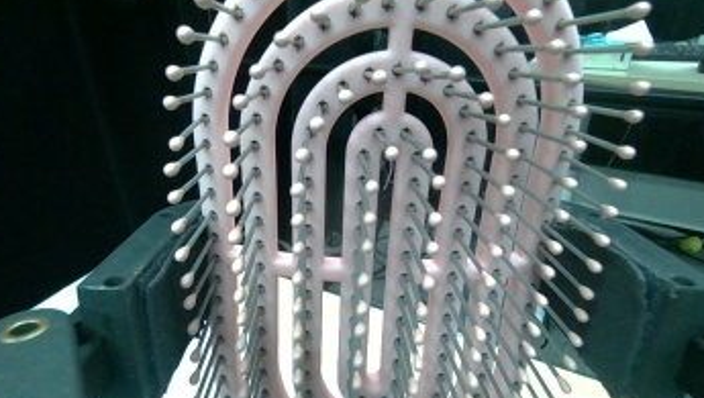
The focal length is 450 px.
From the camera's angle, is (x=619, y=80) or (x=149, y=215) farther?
(x=149, y=215)

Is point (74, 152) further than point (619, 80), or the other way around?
point (74, 152)

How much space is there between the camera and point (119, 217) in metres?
1.328

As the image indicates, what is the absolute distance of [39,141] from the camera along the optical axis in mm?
1054

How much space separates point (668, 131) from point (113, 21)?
161.8cm

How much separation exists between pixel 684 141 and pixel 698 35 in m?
0.305

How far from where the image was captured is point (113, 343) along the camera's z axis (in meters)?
0.066

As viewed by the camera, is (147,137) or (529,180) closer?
(529,180)

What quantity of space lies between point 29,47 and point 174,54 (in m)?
0.396

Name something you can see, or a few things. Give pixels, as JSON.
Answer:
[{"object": "brush", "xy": [396, 237]}]

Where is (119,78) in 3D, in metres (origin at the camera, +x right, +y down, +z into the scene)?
(-0.647, -0.334, 1.221)

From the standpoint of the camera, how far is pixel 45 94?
1045 millimetres

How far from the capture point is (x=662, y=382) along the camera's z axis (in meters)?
0.070

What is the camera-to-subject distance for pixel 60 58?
3.456 ft

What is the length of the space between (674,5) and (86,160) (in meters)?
1.665

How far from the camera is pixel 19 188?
1027 mm

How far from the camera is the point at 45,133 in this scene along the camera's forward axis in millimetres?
1065

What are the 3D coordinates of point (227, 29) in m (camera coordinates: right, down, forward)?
(-0.023, -0.031, 0.083)
